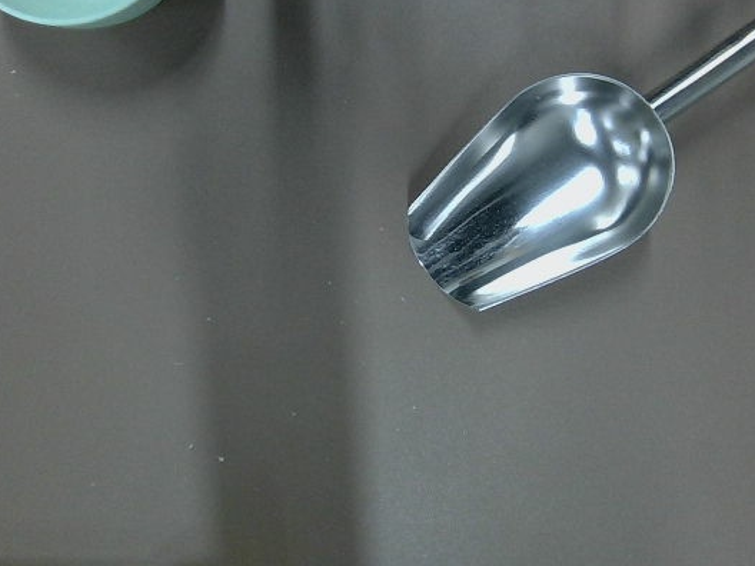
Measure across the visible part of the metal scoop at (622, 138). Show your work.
True span ≈ 8.0 cm
Opposite edges: (593, 74), (658, 215)
Span in the image = √((658 - 593)² + (215 - 74)²) = 155 px
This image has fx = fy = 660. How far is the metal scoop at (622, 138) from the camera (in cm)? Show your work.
Distance = focal length · true span / span in the image = 660 · 8.0 / 155 = 34.1 cm
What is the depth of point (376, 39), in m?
0.38
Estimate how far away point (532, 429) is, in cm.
38.0
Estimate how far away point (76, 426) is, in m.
0.39
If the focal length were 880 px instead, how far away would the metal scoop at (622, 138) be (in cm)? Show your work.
Distance = focal length · true span / span in the image = 880 · 8.0 / 155 = 45.4 cm
